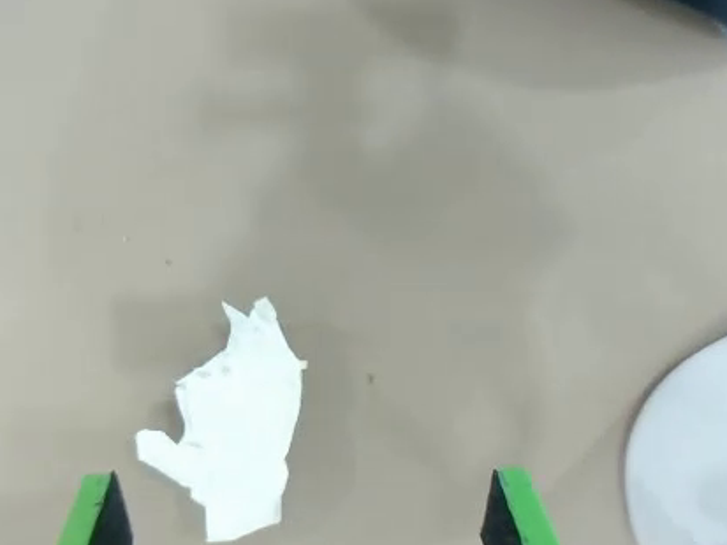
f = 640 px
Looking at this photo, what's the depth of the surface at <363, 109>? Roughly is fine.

Around 22 cm

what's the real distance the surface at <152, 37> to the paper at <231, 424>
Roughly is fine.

Around 15 cm

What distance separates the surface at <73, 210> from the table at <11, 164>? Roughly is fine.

Around 3 cm

